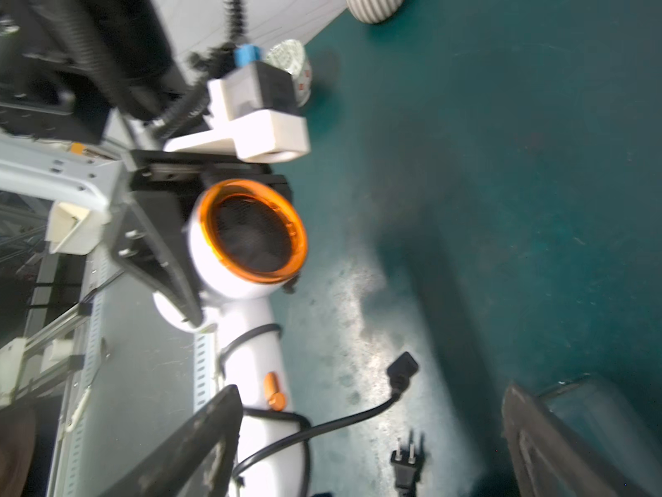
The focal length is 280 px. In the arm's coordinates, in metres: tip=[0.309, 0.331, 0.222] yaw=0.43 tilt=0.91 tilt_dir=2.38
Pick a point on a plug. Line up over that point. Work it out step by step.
Plug: pixel (404, 459)
Going straight down, the gripper lands at: (462, 372)
Gap right in the image ~ -0.061 m
Gap up in the image ~ -0.075 m
Image right, in the arm's axes = (cos(yaw), sin(yaw)) = (cos(0.43), sin(0.43)) = (0.909, 0.417)
Image up, in the arm's axes = (-sin(yaw), cos(yaw)) = (-0.417, 0.909)
Move = gap right * image right + gap up * image up = -0.061 * (0.909, 0.417) + (-0.075) * (-0.417, 0.909) = (-0.024, -0.094) m
Goal = tip + move = (0.309, 0.331) + (-0.024, -0.094) = (0.285, 0.237) m
Length of the move = sqrt((-0.024)**2 + (-0.094)**2) = 0.097 m
Lined up before the move (within 0.02 m)? 0.097 >= 0.02, so no
